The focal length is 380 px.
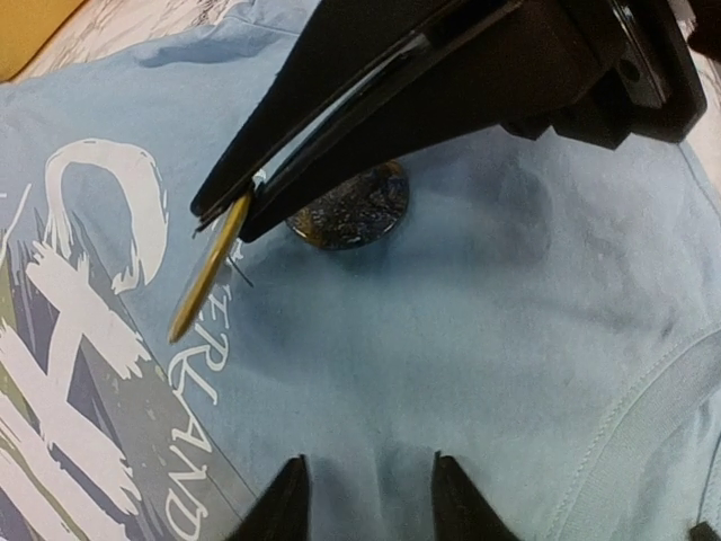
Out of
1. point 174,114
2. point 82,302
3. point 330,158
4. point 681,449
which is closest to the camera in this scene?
point 330,158

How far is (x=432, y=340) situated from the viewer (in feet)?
0.360

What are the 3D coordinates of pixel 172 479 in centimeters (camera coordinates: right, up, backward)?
(-6.4, -6.6, -10.2)

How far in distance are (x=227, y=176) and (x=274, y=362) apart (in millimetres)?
63

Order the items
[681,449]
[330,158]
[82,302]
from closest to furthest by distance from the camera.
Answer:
[330,158] < [681,449] < [82,302]

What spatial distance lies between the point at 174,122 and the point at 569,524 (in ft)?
0.722

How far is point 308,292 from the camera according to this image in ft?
0.388

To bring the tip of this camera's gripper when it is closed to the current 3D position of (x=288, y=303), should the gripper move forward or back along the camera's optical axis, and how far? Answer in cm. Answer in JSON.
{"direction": "forward", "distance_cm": 2.5}

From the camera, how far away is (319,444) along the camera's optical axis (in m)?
0.103

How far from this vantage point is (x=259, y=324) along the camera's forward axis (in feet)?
0.382

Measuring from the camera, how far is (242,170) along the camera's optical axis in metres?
0.068

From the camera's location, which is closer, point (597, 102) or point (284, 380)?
point (597, 102)

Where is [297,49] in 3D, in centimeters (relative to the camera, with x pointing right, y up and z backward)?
(-1.1, 3.7, -5.4)

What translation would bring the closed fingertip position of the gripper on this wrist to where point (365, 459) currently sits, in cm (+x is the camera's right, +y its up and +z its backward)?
(-0.2, 0.1, -0.7)

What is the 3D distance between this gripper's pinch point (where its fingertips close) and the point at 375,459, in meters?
0.007

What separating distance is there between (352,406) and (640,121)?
0.348 feet

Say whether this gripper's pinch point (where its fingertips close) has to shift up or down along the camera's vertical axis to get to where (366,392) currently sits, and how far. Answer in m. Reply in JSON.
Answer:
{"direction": "up", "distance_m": 0.020}

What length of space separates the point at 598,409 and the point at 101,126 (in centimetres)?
25.4

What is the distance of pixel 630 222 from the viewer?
11.6 cm

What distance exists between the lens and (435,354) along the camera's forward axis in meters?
0.108

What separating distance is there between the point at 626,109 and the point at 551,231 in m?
0.055

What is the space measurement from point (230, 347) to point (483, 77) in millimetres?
103

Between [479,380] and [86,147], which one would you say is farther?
[86,147]

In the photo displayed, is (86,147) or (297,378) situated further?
(86,147)

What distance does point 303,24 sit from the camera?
163 millimetres

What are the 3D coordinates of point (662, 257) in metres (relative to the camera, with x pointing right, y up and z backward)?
(0.109, 0.008, -0.111)

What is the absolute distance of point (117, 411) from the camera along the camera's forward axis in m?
0.111
